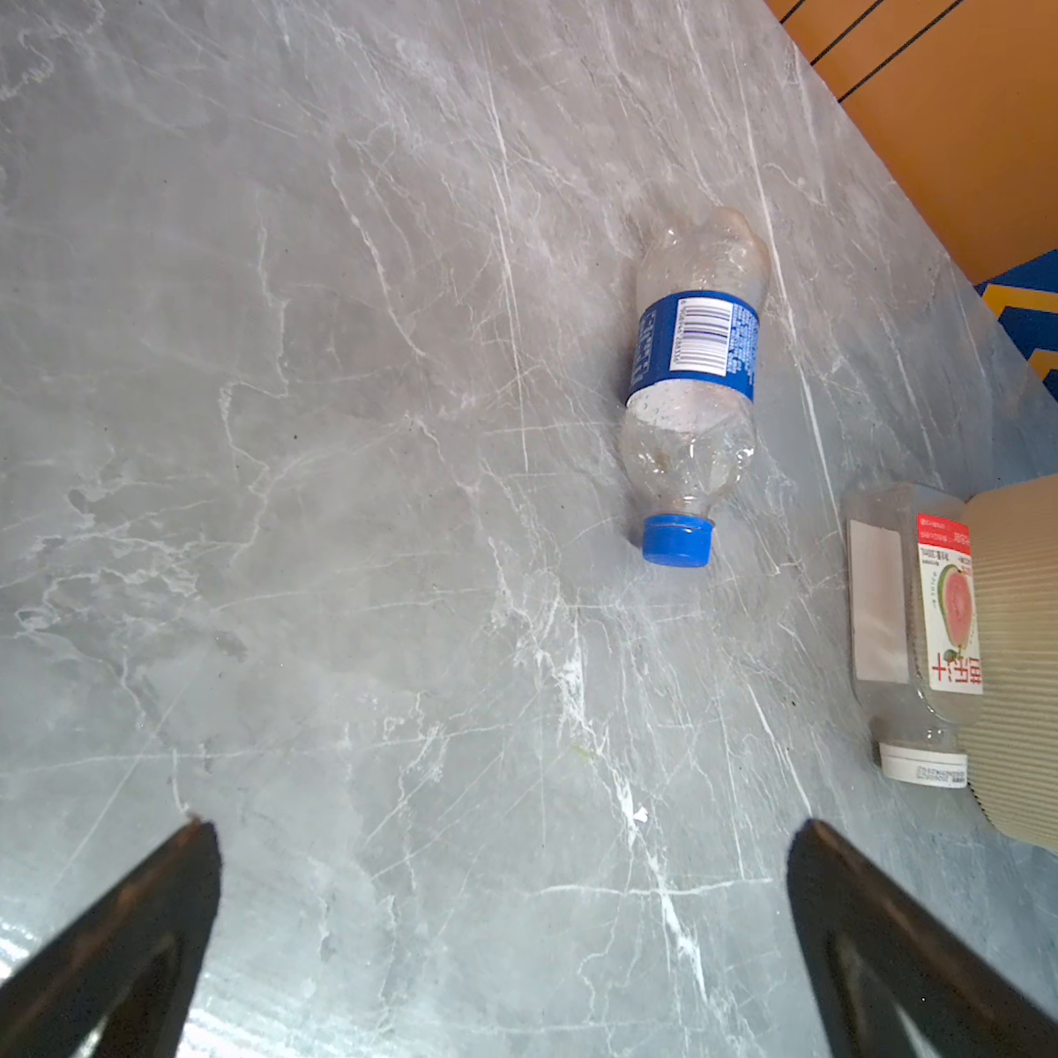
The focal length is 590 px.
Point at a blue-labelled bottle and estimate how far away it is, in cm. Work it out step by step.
Position in the image: (689, 435)
Edge pixels: (631, 380), (752, 391)
Size in pixels = √((752 − 631)² + (391 − 380)²) = 121 px
Physical size ≈ 5.3 cm
Depth = focal length × physical size ÷ size in pixels = 590 × 5.3 ÷ 121 = 25.8 cm
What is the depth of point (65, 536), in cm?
19.1
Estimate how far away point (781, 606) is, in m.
0.339
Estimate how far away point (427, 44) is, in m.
0.287
